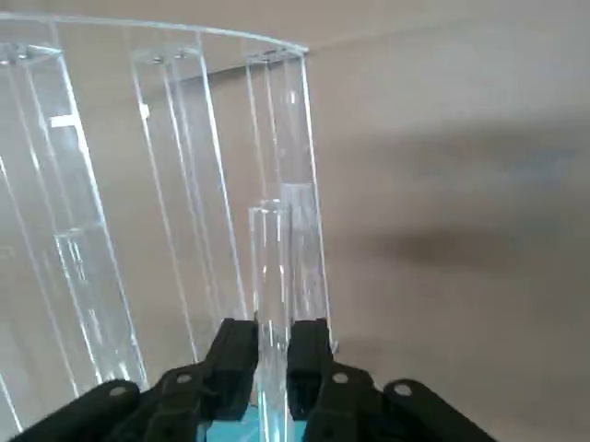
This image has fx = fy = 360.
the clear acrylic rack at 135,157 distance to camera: 17.9 inches
